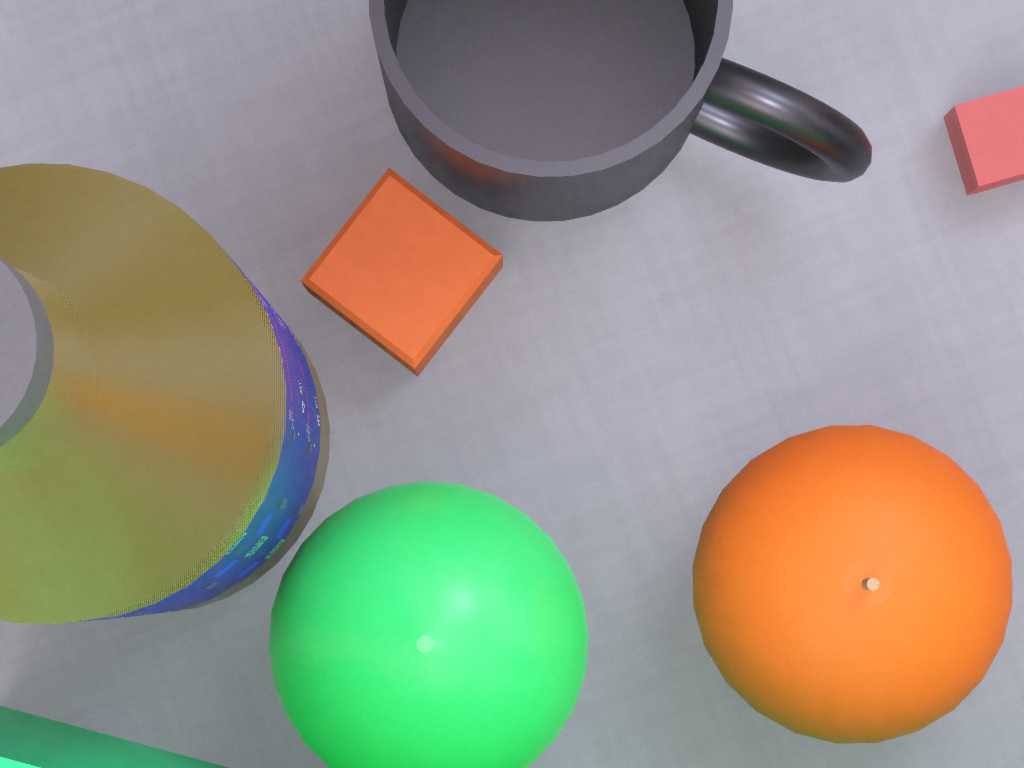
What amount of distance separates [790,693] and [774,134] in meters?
0.120

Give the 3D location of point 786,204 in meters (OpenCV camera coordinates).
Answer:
(0.061, -0.040, 0.743)

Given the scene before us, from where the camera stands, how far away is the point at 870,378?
2.432 feet

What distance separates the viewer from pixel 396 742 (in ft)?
2.222

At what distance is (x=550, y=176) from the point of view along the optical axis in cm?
66.0

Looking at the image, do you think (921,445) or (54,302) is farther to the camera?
(921,445)

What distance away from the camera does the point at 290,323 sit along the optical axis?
0.742 metres

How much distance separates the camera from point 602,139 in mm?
740

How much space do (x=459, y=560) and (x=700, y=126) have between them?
11.2 cm

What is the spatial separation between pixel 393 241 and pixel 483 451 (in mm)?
56

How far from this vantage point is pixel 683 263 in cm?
74.3

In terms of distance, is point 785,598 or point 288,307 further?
point 288,307

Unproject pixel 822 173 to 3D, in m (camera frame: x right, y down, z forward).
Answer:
(0.065, -0.044, 0.704)

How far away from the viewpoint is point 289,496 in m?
0.646

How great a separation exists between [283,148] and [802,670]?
0.167 metres

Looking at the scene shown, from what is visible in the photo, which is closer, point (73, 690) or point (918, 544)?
point (918, 544)

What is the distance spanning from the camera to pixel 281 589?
0.697 metres

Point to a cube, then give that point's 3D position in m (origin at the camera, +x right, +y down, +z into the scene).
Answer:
[403,272], at (-0.023, -0.024, 0.712)

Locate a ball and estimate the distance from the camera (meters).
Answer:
(428, 633), 0.671 meters
